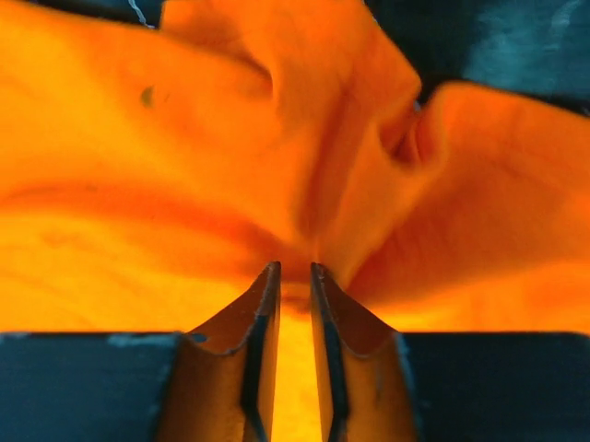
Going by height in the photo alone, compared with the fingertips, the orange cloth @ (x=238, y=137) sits higher.
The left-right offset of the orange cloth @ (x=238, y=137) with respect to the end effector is 2 cm to the left.
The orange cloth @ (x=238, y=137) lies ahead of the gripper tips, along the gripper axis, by 3 cm.
